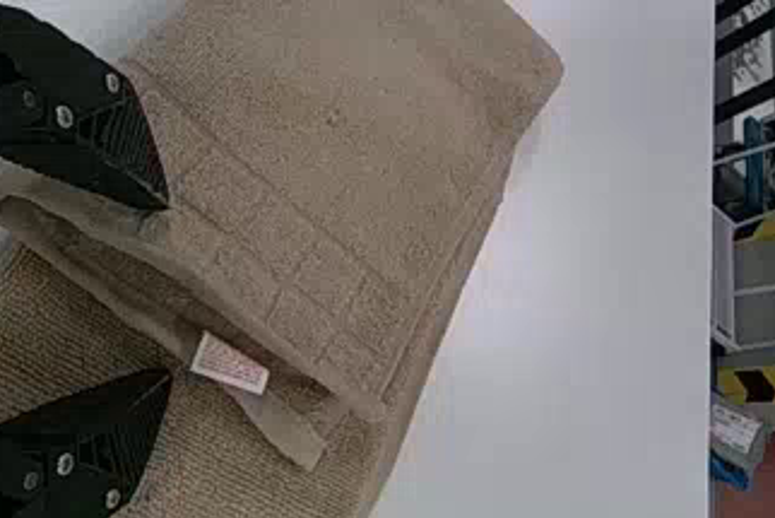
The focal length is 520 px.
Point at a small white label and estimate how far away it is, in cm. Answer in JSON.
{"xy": [232, 365], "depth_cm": 18.9}
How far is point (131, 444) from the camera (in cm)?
15.9
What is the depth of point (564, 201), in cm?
35.1
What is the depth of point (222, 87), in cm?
21.7
